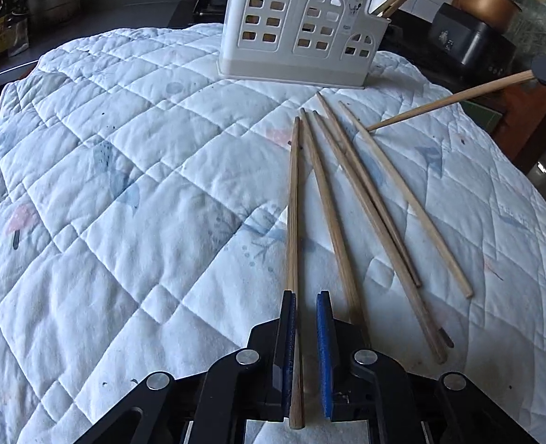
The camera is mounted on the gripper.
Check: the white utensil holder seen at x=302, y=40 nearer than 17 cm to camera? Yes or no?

no

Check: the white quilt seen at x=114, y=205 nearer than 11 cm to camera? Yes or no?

no

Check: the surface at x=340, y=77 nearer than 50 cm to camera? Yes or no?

yes

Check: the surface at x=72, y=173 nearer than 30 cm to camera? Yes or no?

yes

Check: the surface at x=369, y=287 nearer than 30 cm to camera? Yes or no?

yes

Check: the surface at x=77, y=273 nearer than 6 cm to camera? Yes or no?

no

